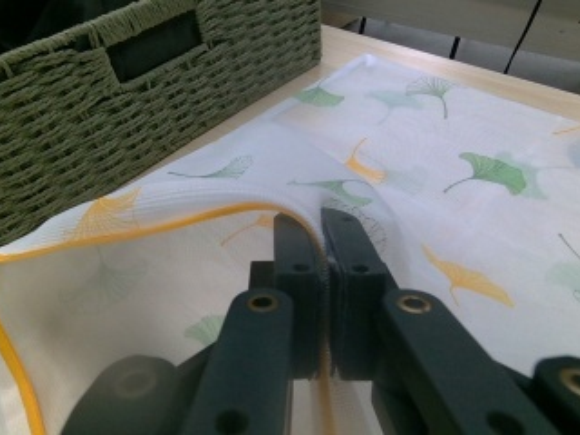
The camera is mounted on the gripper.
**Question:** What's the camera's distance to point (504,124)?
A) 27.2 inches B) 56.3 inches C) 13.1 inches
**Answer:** C) 13.1 inches

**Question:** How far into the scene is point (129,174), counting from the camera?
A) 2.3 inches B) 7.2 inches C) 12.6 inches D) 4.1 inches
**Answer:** C) 12.6 inches

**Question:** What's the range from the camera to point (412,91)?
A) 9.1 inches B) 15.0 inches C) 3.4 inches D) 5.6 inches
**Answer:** B) 15.0 inches

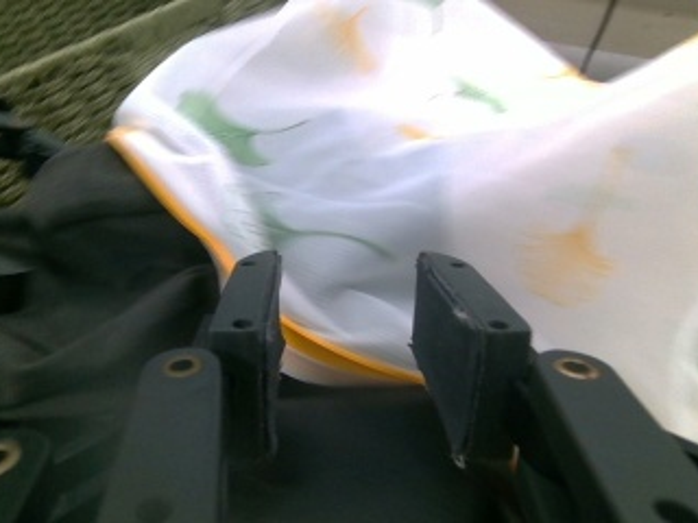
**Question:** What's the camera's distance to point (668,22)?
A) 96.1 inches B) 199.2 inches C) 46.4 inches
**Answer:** C) 46.4 inches

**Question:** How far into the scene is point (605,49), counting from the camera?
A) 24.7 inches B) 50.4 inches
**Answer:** B) 50.4 inches

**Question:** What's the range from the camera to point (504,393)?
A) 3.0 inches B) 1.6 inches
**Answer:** A) 3.0 inches

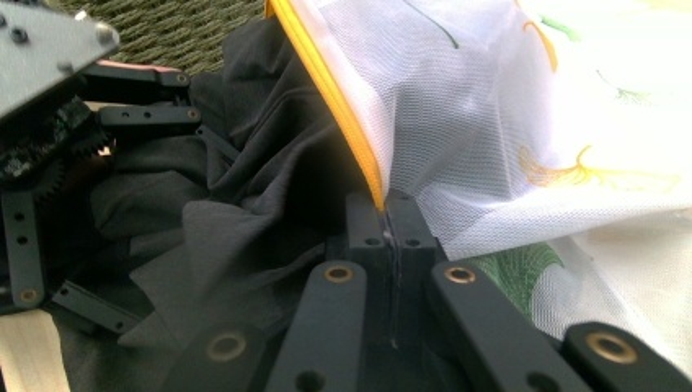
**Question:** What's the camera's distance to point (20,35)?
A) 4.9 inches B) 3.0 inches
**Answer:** A) 4.9 inches

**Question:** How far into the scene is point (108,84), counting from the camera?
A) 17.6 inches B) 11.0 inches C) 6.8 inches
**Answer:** C) 6.8 inches

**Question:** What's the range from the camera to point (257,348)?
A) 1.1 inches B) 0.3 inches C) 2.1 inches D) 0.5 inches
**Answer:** C) 2.1 inches

